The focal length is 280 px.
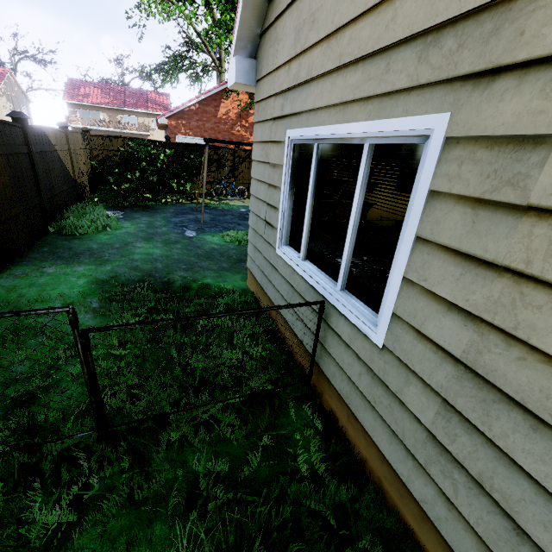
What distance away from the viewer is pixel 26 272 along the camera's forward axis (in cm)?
454

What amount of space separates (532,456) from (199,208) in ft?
35.7

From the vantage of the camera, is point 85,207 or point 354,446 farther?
point 85,207

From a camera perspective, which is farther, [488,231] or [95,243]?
[95,243]

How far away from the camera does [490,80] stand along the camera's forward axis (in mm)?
1168

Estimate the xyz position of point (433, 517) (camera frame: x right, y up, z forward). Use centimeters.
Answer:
(90, -139, 158)

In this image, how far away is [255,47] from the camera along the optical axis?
372 cm

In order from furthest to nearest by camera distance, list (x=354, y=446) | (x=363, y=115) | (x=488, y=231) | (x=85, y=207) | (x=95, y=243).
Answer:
(x=85, y=207) → (x=95, y=243) → (x=354, y=446) → (x=363, y=115) → (x=488, y=231)

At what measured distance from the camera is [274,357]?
329 cm

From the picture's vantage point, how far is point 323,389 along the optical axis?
107 inches

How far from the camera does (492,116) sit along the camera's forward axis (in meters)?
1.16

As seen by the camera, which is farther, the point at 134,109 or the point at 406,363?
the point at 134,109

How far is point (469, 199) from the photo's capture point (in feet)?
4.21

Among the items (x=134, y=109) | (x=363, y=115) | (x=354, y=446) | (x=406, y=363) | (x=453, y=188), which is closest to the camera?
(x=453, y=188)

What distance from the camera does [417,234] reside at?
1.54m

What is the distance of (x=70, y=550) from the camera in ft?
5.32

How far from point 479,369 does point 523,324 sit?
0.30 metres

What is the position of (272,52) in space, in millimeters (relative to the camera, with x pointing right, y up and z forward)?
(-46, 2632, 3246)

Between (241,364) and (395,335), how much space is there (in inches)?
75.8

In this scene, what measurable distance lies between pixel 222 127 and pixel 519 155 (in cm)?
2204

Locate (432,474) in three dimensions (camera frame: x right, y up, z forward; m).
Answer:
(0.89, -1.13, 1.57)

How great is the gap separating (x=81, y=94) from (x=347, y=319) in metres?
51.7

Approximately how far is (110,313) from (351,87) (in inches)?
151
